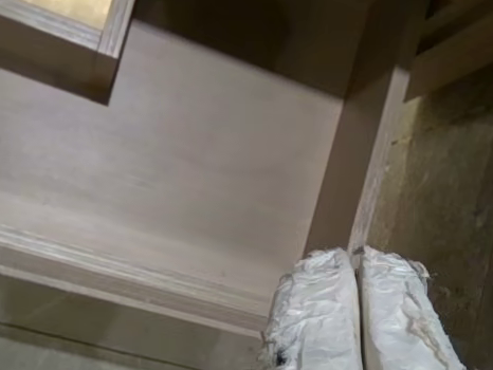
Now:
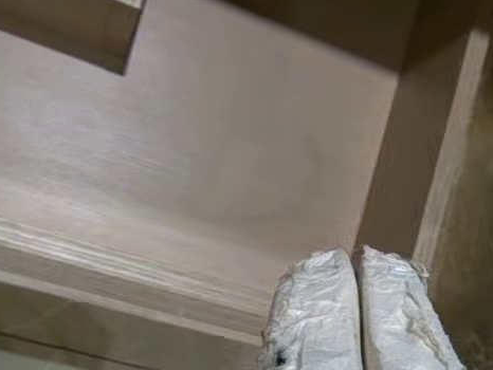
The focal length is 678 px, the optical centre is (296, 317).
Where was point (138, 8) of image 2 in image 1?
[117, 57]
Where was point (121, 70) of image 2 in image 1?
[105, 101]
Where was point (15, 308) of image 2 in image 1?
[16, 301]
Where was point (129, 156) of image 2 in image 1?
[112, 173]
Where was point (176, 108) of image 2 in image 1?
[151, 132]
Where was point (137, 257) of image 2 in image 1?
[118, 256]
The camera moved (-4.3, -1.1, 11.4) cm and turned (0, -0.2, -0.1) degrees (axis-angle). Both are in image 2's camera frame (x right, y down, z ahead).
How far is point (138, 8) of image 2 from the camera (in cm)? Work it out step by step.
In image 1: (117, 57)
Lens distortion: small
With the camera's turn undone = (117, 57) rotated by (0, 0.2, 0.1) degrees = (120, 57)
Parallax in y = 57 - 8 = 49 px
Pixels from centre = 57 - 317 = -260 px
Depth = (focal length · move down - pixels from centre · move ahead) / parallax = (678 · (-1.1) - (-260) · 11.4) / 49 = (-745.8 - (-2964)) / 49 = 2218.2 / 49 = 45.3 cm
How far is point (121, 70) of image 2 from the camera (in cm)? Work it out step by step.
In image 1: (105, 101)
Lens distortion: small
With the camera's turn undone = (105, 101) rotated by (0, 0.2, 0.1) degrees = (108, 101)
Parallax in y = 101 - 70 = 31 px
Pixels from centre = 101 - 317 = -216 px
Depth = (focal length · move down - pixels from centre · move ahead) / parallax = (678 · (-1.1) - (-216) · 11.4) / 31 = (-745.8 - (-2462.4)) / 31 = 1716.6 / 31 = 55.4 cm
